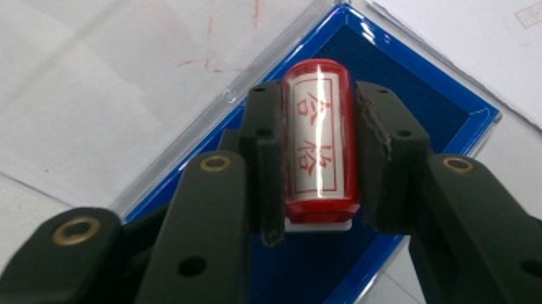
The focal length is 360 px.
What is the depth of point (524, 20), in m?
0.171
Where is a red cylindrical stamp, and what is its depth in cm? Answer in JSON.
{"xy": [315, 84], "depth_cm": 10.8}
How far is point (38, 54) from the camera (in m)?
0.172
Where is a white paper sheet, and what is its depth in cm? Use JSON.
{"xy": [526, 15], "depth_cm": 17.2}
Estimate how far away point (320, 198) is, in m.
0.102
